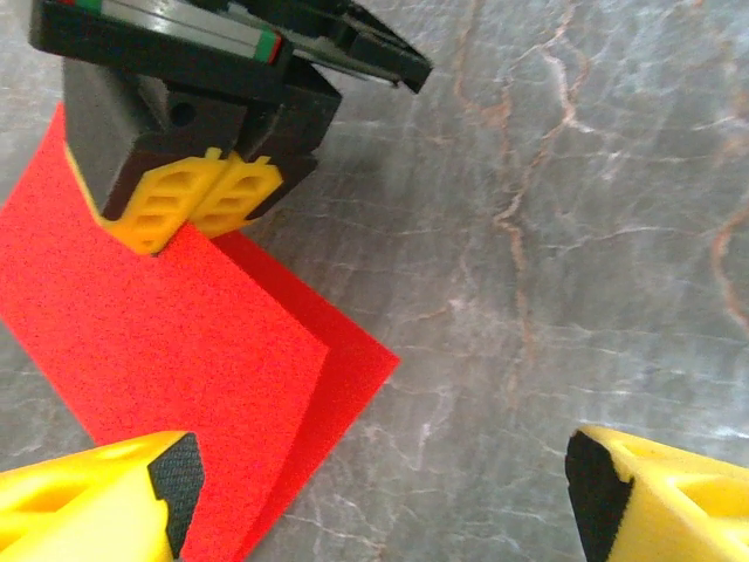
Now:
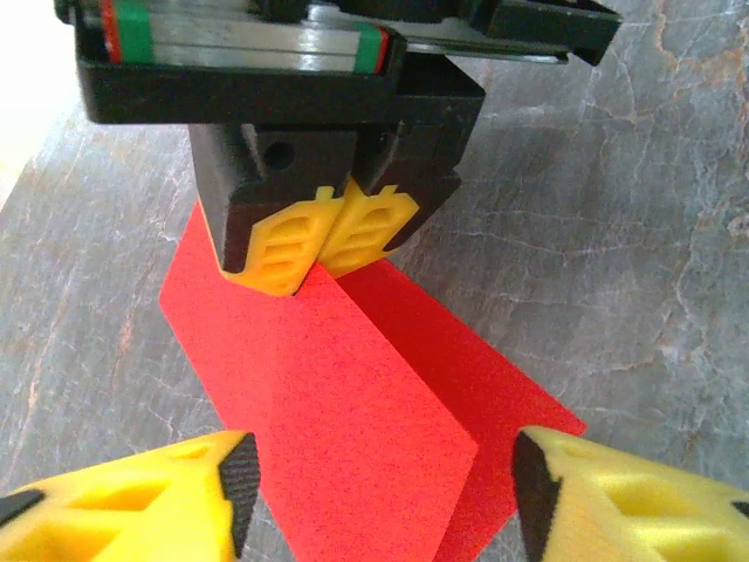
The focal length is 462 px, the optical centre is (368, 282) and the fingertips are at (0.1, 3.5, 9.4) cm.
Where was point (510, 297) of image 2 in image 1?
[348, 266]
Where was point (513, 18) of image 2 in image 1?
[366, 47]
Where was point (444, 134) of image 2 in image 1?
[311, 121]
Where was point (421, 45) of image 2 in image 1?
[302, 51]
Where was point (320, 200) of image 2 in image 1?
[208, 159]
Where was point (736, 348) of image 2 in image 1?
[495, 299]
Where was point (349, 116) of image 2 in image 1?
[244, 91]
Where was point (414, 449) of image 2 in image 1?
[275, 368]
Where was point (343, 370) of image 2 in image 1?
[207, 323]
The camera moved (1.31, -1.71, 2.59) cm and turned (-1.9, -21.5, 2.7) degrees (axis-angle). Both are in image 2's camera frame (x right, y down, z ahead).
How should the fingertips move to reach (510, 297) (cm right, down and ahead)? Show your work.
In image 1: (348, 266)
Lens distortion: small
Corrected for the turn = (348, 266) rotated by (1.9, 21.5, -2.7) degrees = (526, 246)
Disparity in y = 246 - 297 = -51 px
Pixels from centre = 246 - 282 = -36 px
Depth = (focal length * move down - pixels from centre * move ahead) / disparity = (462 * (-1.71) - (-36) * 2.59) / (-51) = (-790.02 - (-93.24)) / (-51) = -696.78 / (-51) = 13.7 cm
Right of the camera = (x - centre x) * depth / focal length = (510 - 368) * 13.7 / 462 = 4.2 cm
Down from the camera = (y - centre y) * depth / focal length = (297 - 282) * 13.7 / 462 = 0.4 cm
From the fingertips = (right, down, depth) - fingertips = (4.2, 0.4, 13.7) - (0.1, 3.5, 9.4) = (4.1, -3.1, 4.3) cm
Would closing now pinch that exact spot? no
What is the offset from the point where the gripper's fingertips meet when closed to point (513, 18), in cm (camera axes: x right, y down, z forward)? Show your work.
In image 1: (366, 47)
Lens distortion: small
Corrected for the turn = (366, 47) rotated by (1.9, 21.5, -2.7) degrees = (536, 6)
Disparity in x = 536 - 513 = 23 px
Pixels from centre = 536 - 368 = 168 px
Depth = (focal length * move right - pixels from centre * move ahead) / disparity = (462 * 1.31 - 168 * 2.59) / 23 = (605.22 - 435.12) / 23 = 170.1 / 23 = 7.4 cm
Right of the camera = (x - centre x) * depth / focal length = (513 - 368) * 7.4 / 462 = 2.3 cm
Down from the camera = (y - centre y) * depth / focal length = (18 - 282) * 7.4 / 462 = -4.2 cm
From the fingertips = (right, down, depth) - fingertips = (2.3, -4.2, 7.4) - (0.1, 3.5, 9.4) = (2.2, -7.7, -2.0) cm
Would closing now pinch that exact spot? no
